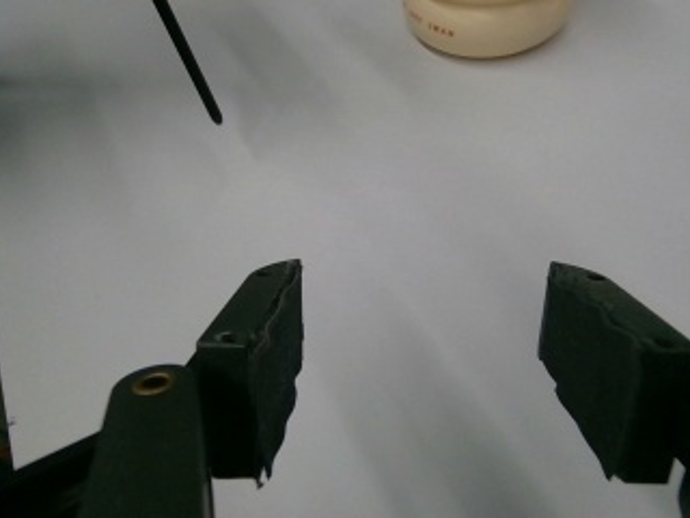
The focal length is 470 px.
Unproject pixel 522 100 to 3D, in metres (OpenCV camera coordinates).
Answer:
(0.098, -0.087, 0.250)

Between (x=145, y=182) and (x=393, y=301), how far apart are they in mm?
160

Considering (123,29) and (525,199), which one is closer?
(525,199)

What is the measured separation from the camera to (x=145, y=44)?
1.159ft

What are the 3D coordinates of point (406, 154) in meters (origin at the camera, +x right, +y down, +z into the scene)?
(0.032, -0.055, 0.243)

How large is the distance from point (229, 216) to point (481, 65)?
0.558 feet

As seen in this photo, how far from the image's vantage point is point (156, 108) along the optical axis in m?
0.305

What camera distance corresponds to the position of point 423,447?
6.42 inches

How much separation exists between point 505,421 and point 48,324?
205mm

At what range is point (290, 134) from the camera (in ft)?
0.878

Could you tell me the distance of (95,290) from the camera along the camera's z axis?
0.231 metres

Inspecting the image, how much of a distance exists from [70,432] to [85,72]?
0.870 feet

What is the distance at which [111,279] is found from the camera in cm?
23.3

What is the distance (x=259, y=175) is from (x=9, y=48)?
28.1 cm

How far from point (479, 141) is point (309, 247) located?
0.104 m

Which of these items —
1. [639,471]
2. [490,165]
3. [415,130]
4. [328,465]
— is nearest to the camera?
[639,471]

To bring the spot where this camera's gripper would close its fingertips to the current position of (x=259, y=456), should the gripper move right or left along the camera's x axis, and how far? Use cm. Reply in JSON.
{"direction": "left", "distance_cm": 3.0}

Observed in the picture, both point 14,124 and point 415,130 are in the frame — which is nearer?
point 415,130

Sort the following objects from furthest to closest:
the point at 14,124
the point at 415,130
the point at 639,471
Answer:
the point at 14,124, the point at 415,130, the point at 639,471

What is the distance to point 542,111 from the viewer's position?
243mm

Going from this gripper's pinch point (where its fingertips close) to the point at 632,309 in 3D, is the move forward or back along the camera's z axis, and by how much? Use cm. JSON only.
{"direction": "back", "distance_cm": 3.5}

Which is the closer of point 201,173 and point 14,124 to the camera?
point 201,173

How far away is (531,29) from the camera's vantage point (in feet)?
0.842

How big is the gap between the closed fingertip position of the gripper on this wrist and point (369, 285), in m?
0.092

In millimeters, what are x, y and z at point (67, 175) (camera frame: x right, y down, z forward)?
(-161, -48, 283)

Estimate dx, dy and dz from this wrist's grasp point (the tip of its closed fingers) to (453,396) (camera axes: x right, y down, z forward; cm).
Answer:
(2.4, 4.4, 5.9)

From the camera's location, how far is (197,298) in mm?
217
